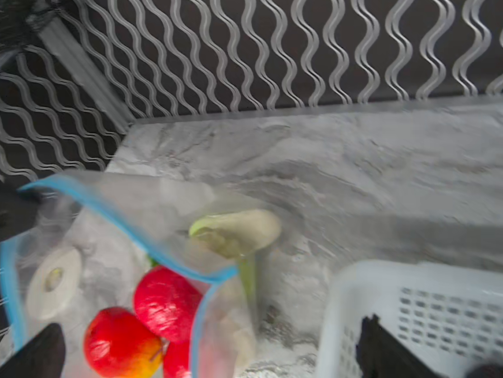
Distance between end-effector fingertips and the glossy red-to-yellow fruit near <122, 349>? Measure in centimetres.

16.3

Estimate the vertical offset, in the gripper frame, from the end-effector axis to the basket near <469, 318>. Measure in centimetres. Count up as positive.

-10.6

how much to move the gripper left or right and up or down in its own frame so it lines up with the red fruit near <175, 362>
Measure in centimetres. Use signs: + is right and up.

-2.6, -14.0

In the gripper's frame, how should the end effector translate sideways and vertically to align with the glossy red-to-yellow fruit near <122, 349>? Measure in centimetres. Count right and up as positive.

-6.5, -12.6

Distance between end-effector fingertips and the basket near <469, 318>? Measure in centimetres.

24.0

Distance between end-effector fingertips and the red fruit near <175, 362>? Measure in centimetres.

16.4

